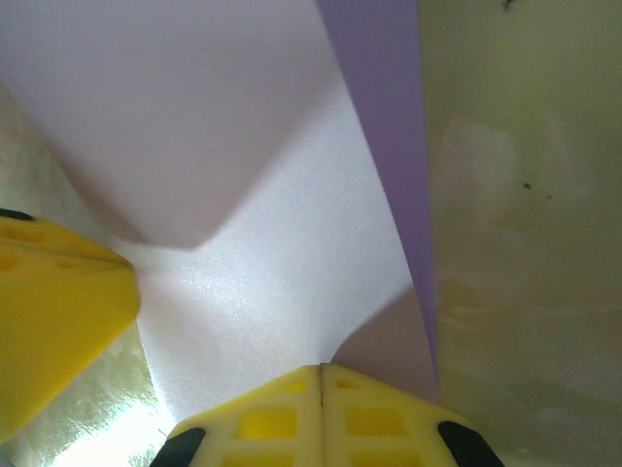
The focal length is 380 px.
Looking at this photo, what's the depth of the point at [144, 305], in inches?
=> ~5.1 in
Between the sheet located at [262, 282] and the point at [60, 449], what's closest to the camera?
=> the sheet located at [262, 282]
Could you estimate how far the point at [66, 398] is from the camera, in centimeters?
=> ~19.0 cm
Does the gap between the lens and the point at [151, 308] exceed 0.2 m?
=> no
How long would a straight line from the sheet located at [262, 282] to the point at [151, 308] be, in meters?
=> ~0.054 m
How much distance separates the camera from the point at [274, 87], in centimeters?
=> ~8.0 cm
